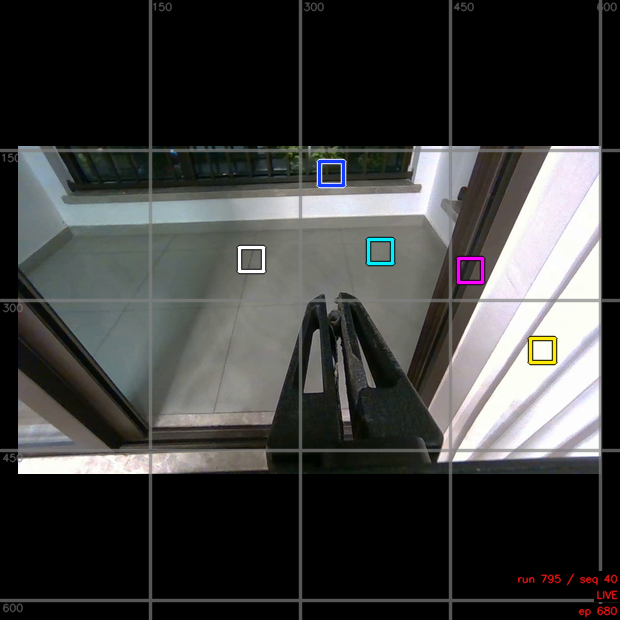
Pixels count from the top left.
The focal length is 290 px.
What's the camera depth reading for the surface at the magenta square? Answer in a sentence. The surface at the magenta square appears at a camera distance of 0.53m.
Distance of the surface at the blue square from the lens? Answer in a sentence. The surface at the blue square is at a depth of 1.95m.
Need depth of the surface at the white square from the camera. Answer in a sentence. The picture puts the surface at the white square at a depth of 1.61m.
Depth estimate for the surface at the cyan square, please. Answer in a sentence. The distance from the camera to the surface at the cyan square comes out to 1.65m.
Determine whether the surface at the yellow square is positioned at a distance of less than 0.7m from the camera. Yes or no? Yes
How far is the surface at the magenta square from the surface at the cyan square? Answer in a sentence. Going straight from the surface at the magenta square to the surface at the cyan square covers 1.16m.
